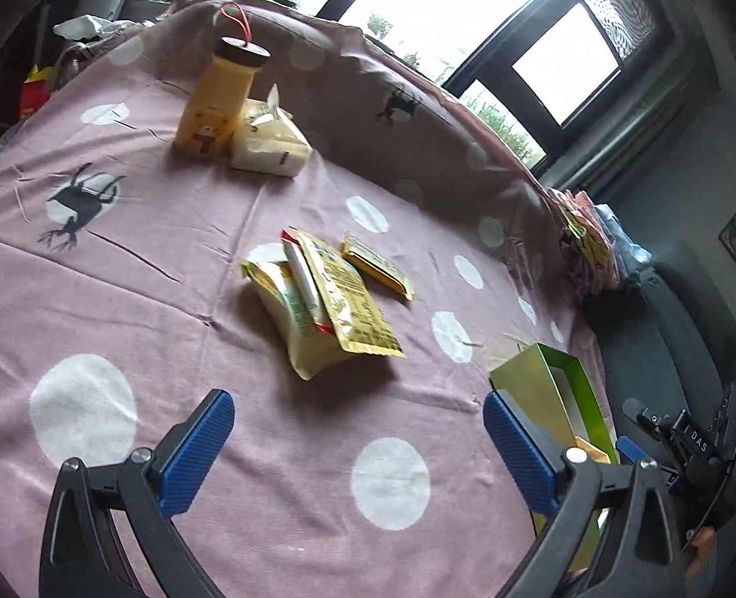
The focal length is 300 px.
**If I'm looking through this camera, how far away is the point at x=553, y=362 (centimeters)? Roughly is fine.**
around 36 centimeters

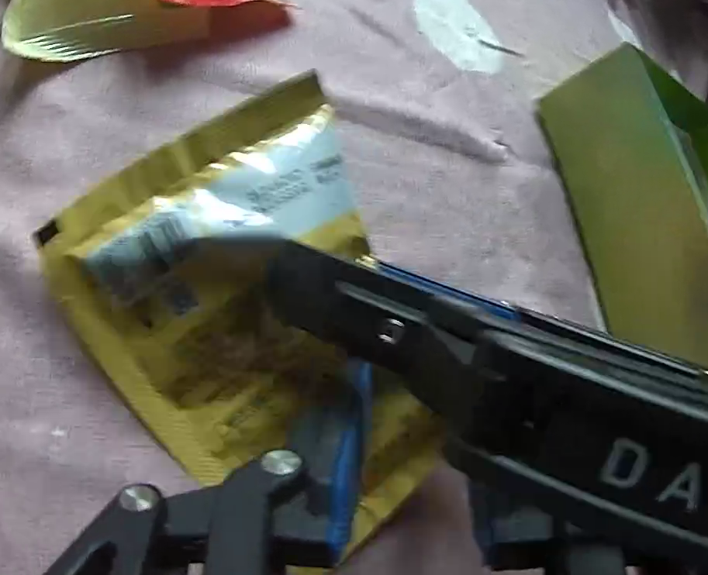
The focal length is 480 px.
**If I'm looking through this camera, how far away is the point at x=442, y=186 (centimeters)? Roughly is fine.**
around 20 centimeters

